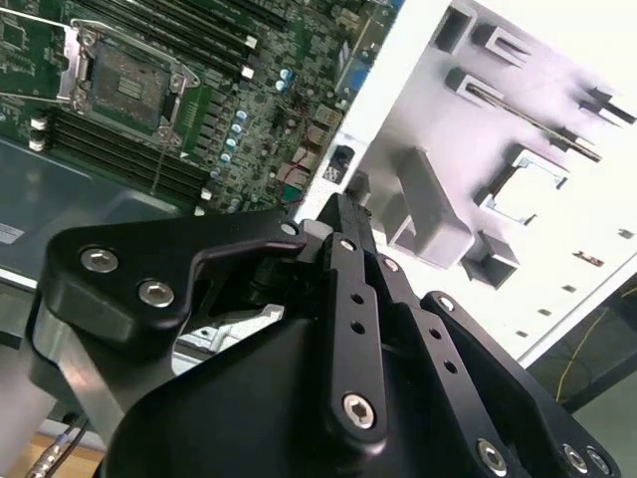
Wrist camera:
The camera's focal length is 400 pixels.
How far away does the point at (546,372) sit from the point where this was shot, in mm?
around 1688 mm

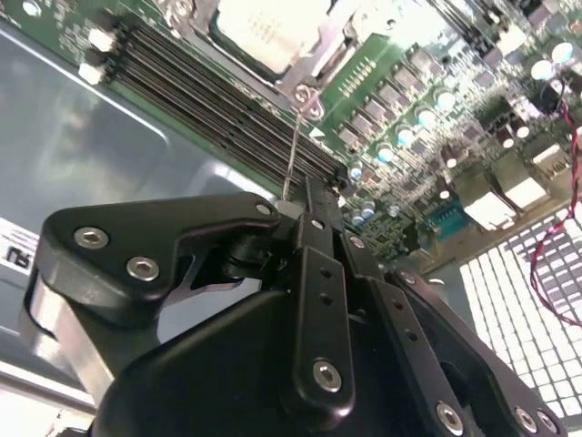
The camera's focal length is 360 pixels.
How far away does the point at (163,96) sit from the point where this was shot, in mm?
around 203 mm

